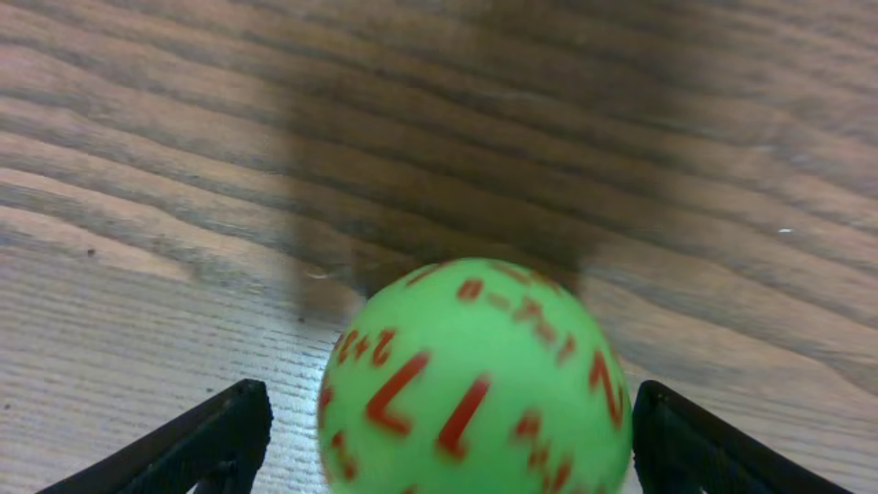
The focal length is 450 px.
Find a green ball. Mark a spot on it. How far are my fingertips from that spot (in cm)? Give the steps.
Where the fingertips would meet: at (438, 405), depth ≈ 9.5 cm
Green ball: at (473, 405), depth ≈ 7.3 cm
Forward = object depth - fingertip depth = 7.3 - 9.5 = -2.2 cm
Right of the fingertips ≈ 0.6 cm
Down from the fingertips ≈ -0.8 cm
Distance = √(forward² + right² + down²) = √((-2.2)² + 0.6² + (-0.8)²) = 2.4 cm
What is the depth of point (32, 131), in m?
0.125
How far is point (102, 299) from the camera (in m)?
0.133
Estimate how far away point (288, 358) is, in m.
0.134
